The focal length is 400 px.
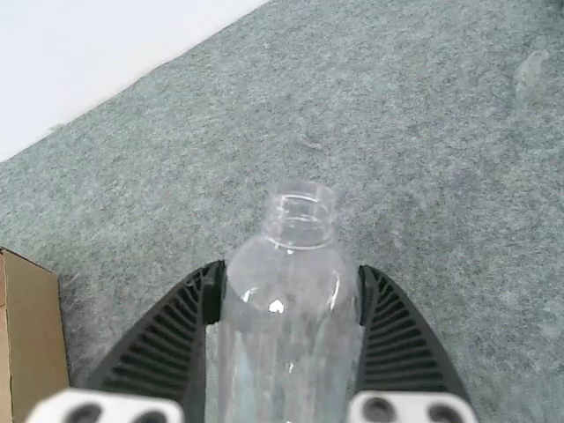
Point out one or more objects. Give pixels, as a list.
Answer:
- open bottle [297,221]

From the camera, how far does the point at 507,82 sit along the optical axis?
0.288 meters

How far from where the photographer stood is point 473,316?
21.7 cm

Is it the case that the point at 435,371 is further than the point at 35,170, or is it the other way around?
the point at 35,170

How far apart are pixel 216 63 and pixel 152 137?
0.101 metres

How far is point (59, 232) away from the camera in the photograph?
346 mm

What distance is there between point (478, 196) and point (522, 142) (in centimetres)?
5.0

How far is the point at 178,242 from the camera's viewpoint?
0.990 ft

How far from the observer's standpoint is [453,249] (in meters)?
0.239

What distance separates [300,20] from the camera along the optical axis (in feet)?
1.313

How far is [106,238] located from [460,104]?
29.4 centimetres

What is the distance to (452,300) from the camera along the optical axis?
224 mm

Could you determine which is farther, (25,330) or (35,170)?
(35,170)

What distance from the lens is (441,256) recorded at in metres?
0.239

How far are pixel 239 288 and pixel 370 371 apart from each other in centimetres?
6.3

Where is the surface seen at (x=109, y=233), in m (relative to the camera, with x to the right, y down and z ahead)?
(-0.148, 0.018, 0.327)

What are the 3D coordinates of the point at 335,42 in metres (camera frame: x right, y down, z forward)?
(0.042, -0.156, 0.367)

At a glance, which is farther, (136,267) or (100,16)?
(100,16)
